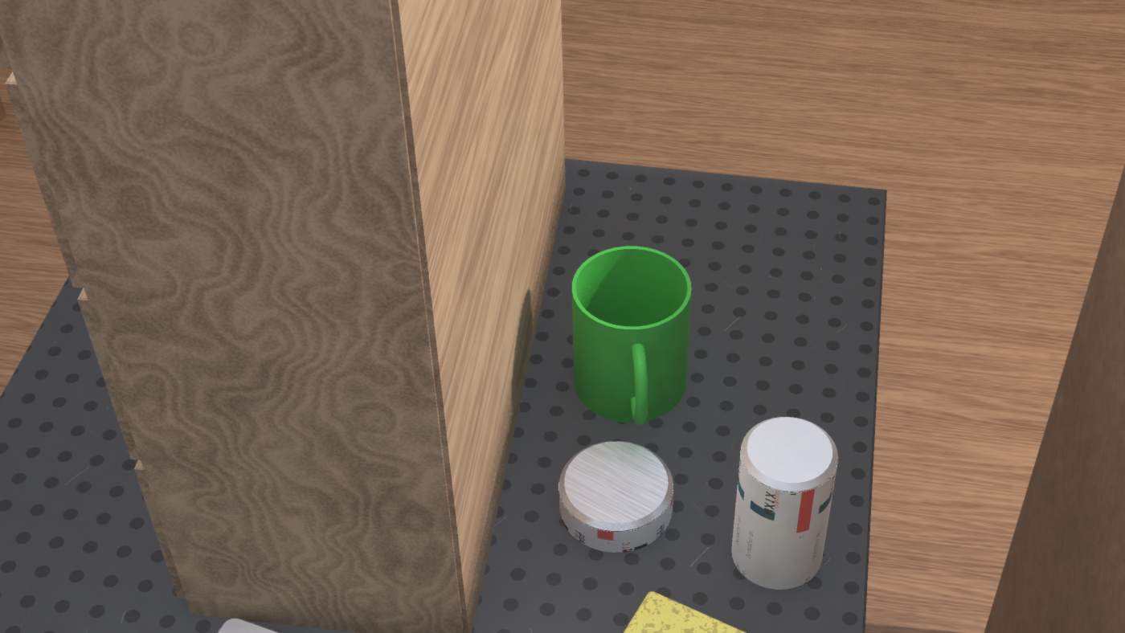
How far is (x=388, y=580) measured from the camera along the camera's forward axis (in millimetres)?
1075

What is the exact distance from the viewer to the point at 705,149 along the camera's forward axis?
2590 mm

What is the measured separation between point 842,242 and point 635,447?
0.327m

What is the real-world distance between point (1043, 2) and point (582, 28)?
32.87 inches

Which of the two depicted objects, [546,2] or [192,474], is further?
[546,2]

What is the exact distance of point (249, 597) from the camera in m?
1.115

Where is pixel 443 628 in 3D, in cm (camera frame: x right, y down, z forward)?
(-8.3, 21.8, 110.8)

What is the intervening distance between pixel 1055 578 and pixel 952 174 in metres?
1.141

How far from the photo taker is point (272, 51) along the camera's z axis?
0.767m

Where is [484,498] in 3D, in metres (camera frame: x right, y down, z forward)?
(-0.055, 0.130, 1.134)

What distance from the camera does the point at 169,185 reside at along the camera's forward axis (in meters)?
0.840

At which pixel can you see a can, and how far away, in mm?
(615, 496), 1164 mm

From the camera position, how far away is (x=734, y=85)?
2.709 m

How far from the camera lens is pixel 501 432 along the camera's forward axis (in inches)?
46.66

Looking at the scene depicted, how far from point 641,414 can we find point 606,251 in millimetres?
136

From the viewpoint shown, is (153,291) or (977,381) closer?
(153,291)

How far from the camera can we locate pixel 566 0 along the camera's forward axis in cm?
289.8

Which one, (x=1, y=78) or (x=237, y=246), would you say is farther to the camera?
(x=1, y=78)
